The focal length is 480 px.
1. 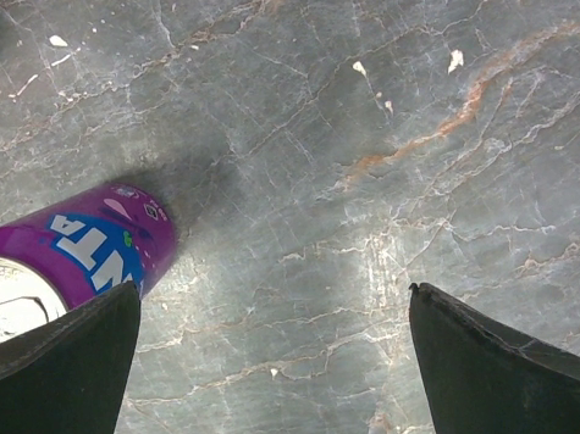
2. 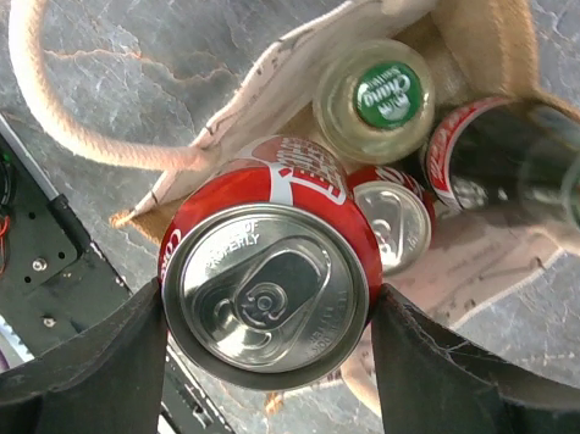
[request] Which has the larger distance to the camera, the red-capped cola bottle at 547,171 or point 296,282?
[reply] The red-capped cola bottle at 547,171 is deeper.
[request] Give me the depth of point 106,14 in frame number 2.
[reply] That's 36.1 cm.
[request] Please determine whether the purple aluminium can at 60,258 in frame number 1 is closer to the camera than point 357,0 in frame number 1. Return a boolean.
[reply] True
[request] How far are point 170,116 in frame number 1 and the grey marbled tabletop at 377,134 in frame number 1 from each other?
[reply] 11.2 cm or so.
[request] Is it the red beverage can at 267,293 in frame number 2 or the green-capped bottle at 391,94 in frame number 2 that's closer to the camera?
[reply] I'd say the red beverage can.
